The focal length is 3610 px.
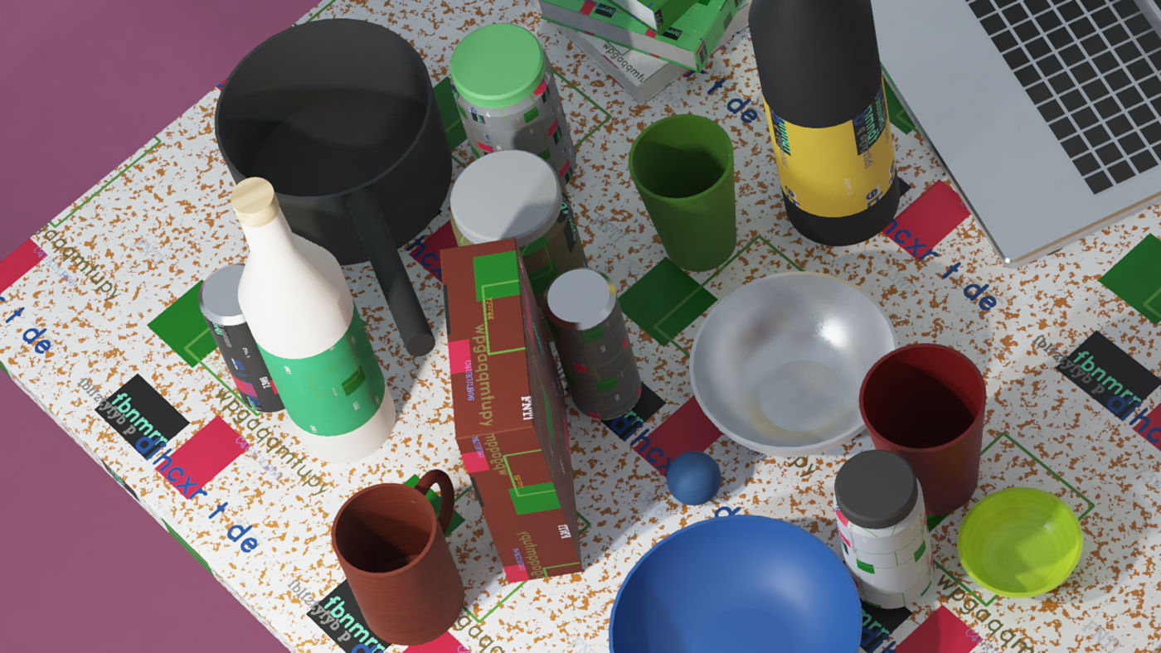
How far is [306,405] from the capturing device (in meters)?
2.620

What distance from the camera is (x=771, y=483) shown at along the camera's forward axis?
2.620 metres

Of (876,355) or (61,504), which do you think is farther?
(61,504)

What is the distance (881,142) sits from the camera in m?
2.643

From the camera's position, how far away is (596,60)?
2.848 meters

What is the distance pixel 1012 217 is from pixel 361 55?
52.7cm

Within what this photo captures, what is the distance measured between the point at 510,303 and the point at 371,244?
0.208m

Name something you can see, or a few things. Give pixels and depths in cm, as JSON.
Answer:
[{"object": "mug", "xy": [400, 559], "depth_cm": 263.1}]

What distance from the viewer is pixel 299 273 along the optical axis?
2.512 metres

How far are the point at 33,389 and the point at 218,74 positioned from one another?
1116 millimetres

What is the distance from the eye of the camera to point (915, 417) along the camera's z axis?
101.91 inches

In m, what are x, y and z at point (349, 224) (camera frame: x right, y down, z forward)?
(-0.175, -0.077, 2.736)

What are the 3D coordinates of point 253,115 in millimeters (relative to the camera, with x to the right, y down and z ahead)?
(-256, -165, 2826)

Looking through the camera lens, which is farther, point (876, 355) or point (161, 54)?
point (161, 54)

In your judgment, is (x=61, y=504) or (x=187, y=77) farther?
(x=187, y=77)

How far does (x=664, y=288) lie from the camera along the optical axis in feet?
8.940

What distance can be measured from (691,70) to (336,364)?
426 mm

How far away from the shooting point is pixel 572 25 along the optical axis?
2835mm
